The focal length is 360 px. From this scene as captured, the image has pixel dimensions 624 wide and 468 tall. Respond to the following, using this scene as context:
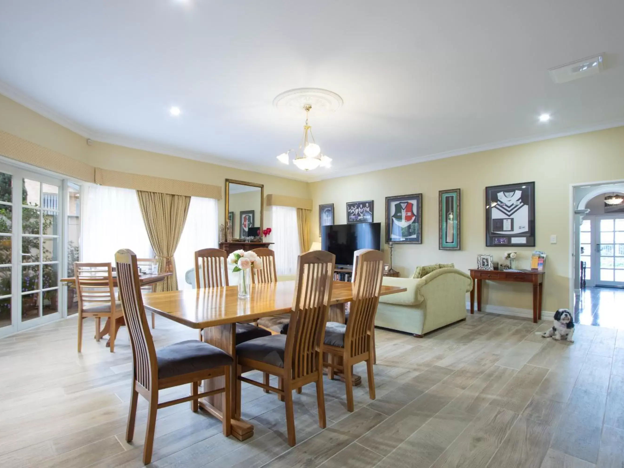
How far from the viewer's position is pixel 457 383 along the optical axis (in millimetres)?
2740

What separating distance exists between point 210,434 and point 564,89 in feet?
14.1

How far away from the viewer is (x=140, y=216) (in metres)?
5.41

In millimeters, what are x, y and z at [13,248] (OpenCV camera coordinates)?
(-3334, 165, 3898)

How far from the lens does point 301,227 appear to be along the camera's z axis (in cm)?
777

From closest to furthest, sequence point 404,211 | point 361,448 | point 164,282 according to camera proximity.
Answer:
point 361,448 < point 164,282 < point 404,211

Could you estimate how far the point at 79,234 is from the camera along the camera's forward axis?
4805 millimetres

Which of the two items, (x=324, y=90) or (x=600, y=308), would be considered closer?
(x=324, y=90)

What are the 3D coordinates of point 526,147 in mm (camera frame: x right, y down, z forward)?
(3101, -1253, 5239)

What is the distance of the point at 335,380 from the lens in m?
2.82

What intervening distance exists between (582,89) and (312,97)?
106 inches

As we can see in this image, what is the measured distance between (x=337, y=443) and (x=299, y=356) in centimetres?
49

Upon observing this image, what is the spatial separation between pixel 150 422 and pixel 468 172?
5583 millimetres

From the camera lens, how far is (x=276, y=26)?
2.57 metres

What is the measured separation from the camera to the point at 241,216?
263 inches

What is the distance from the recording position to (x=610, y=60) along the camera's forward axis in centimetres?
304

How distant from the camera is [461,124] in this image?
4613 millimetres

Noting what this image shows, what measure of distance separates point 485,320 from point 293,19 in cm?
443

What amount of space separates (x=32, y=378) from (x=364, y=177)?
589 cm

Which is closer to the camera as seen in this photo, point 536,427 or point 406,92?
point 536,427

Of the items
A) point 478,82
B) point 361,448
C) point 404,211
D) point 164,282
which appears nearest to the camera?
point 361,448

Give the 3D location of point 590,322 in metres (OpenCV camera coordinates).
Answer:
(3.77, 1.20, 4.93)

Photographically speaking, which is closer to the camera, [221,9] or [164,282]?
[221,9]
